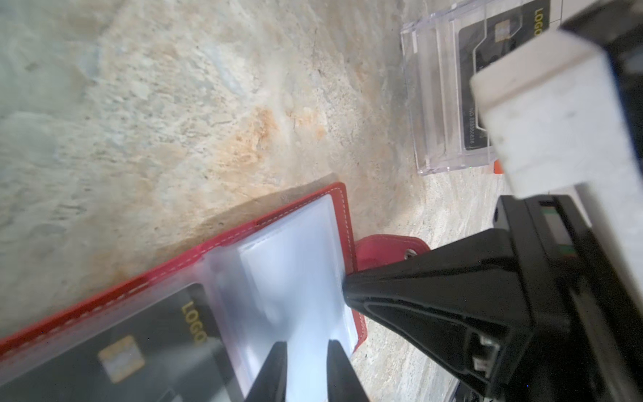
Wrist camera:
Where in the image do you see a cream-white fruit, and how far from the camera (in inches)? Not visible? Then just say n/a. n/a
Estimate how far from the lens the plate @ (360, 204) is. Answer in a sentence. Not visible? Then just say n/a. n/a
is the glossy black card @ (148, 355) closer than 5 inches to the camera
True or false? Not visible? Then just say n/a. true
